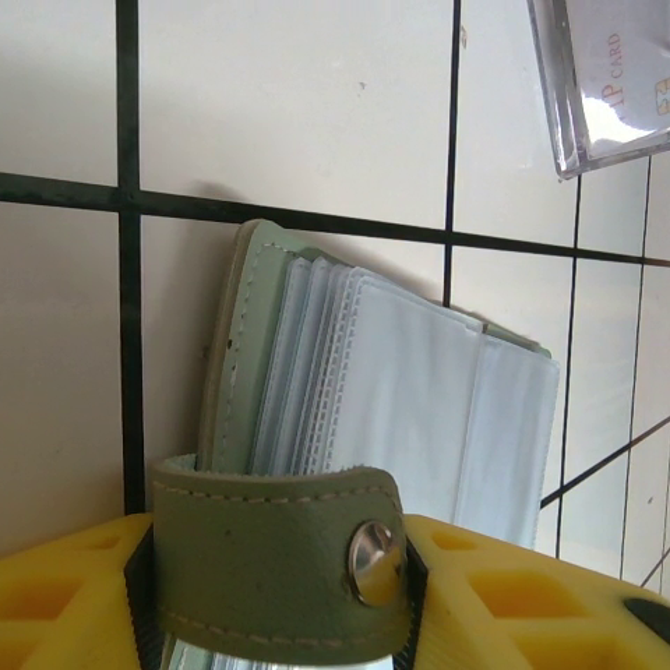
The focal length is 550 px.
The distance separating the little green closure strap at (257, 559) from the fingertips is 0.9 in.
